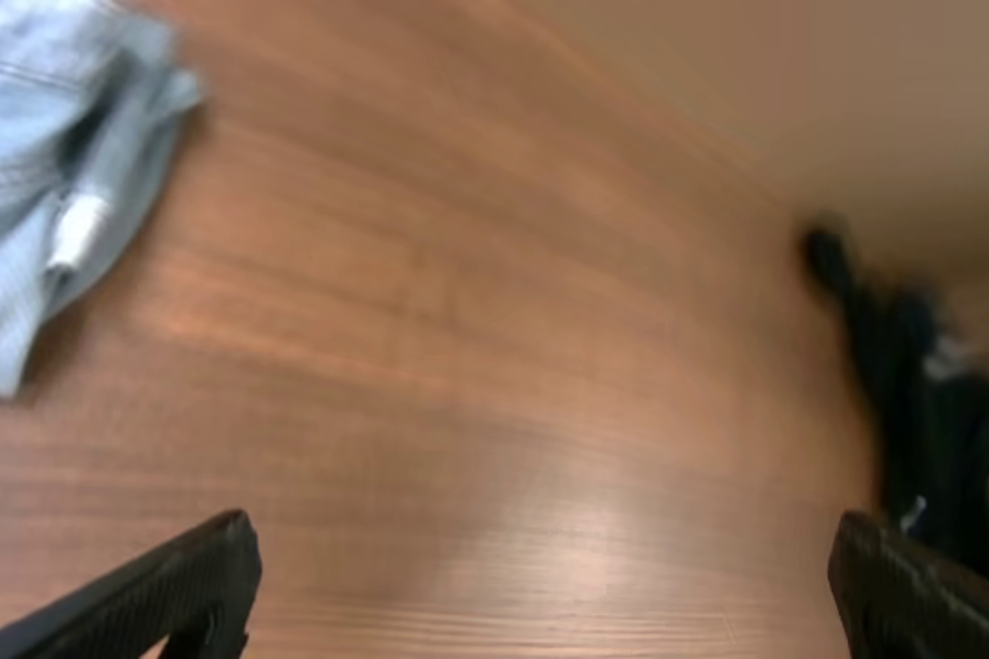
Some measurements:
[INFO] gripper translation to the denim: left by 192mm; up by 53mm; forward by 188mm
